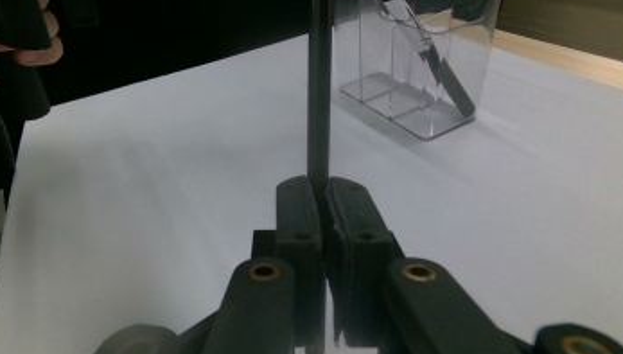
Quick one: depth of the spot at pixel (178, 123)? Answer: Close to 38.3 cm.
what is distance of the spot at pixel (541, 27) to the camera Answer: Around 143.2 cm.
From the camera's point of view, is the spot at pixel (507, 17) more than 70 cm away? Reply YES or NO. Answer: YES
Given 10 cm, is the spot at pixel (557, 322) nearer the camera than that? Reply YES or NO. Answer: NO
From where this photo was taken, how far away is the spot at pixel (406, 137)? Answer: I'd estimate 32.2 cm.
